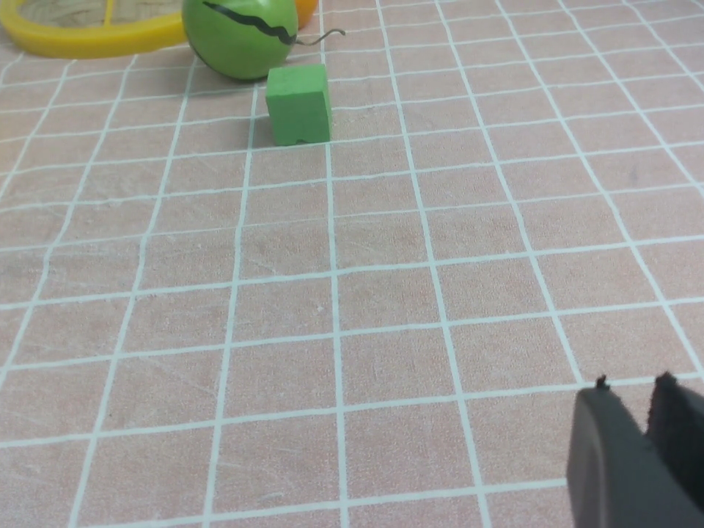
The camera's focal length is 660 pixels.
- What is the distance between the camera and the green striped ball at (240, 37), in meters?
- Depth: 0.444 m.
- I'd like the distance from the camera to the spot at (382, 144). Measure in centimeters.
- 40.7 cm or so.
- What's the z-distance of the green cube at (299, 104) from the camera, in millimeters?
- It's 398 mm away.
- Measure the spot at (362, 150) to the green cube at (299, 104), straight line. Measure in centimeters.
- That's roughly 4.6 cm.
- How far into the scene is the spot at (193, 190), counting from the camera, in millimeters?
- 387 mm or so.
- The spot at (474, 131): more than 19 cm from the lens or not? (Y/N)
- Y
